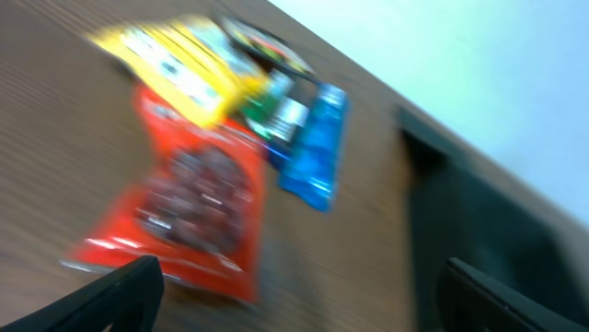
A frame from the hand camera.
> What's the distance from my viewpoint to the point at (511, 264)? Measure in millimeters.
~427 millimeters
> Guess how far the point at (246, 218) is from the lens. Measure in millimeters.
~219 millimeters
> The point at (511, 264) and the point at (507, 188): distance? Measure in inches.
~10.6 inches
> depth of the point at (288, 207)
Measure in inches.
~11.3 inches
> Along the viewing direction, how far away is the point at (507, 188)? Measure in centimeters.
~63.4 centimeters
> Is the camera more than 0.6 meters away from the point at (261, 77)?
No
